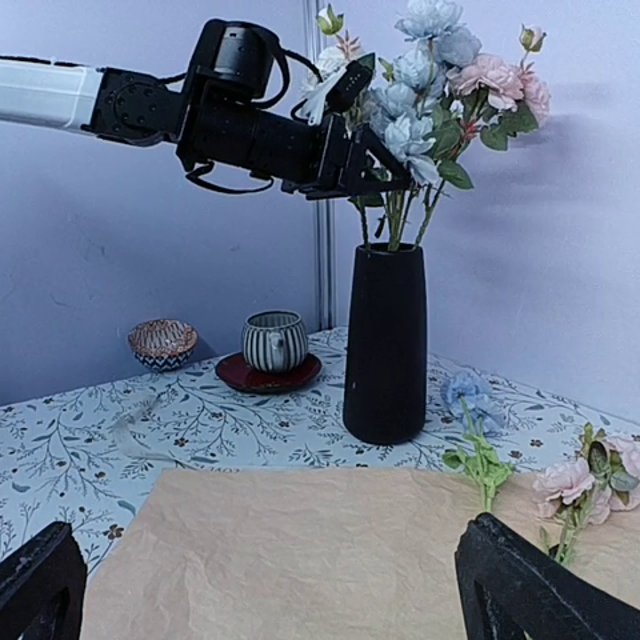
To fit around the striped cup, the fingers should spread 93 mm.
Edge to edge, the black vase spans 84 mm.
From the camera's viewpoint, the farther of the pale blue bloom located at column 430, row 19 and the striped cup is the striped cup.
